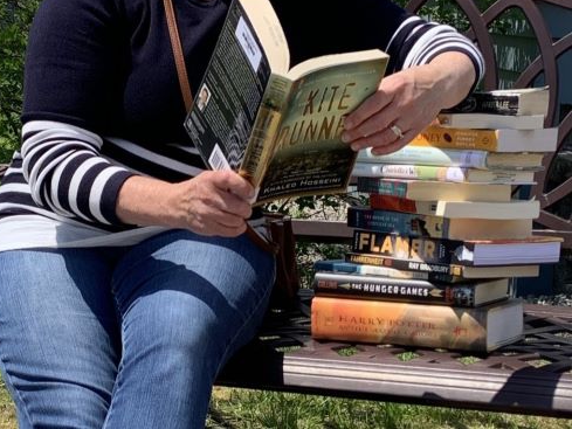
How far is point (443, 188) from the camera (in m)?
2.502
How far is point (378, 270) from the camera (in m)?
2.551
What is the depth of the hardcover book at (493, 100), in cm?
250.4
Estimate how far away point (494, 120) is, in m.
2.492
